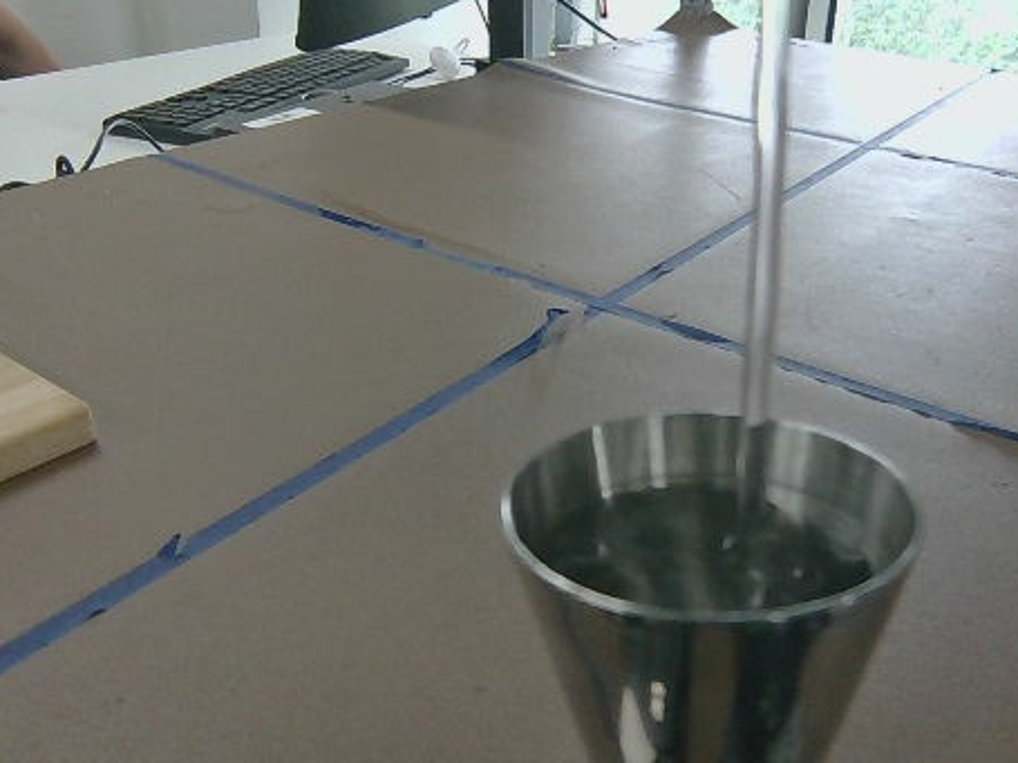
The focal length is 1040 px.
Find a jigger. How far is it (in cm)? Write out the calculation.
Pixel: (705, 705)
Opposite edges: (542, 624), (882, 624)
Apparent span = 882 − 542 = 340 px
True span ≈ 3.8 cm
Distance from the camera = focal length × true span / apparent span = 1040 × 3.8 / 340 = 11.6 cm
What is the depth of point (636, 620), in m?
0.107
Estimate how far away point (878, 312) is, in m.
0.574
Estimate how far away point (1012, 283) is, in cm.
61.9
